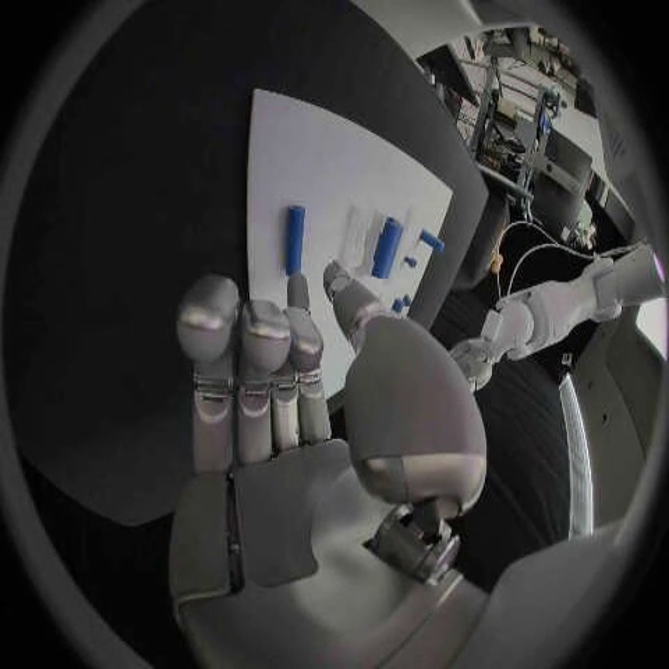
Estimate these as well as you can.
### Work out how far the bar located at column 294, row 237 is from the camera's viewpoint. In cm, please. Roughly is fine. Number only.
14

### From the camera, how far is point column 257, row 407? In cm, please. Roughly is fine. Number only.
9

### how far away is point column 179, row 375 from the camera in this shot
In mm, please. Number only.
155

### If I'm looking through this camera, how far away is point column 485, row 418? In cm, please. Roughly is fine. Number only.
96

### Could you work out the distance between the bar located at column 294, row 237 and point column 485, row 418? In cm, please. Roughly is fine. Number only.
148

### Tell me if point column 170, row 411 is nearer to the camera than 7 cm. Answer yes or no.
No

